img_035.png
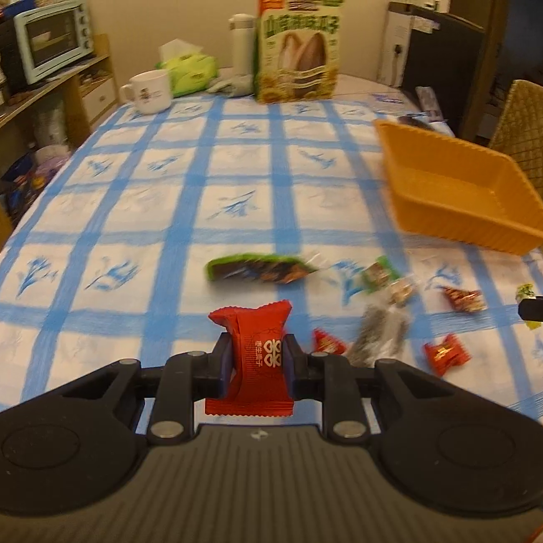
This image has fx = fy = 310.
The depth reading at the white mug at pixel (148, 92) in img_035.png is 54.1 centimeters.
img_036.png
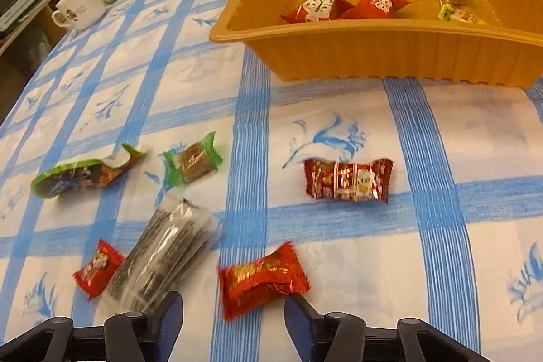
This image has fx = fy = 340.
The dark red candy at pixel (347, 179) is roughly 2.2 centimeters across.
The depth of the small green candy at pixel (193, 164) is 23.7 centimeters.
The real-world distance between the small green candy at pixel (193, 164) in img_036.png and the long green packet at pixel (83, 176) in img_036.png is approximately 10.3 centimeters.
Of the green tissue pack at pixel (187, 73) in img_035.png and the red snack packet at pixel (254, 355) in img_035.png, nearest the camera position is the red snack packet.
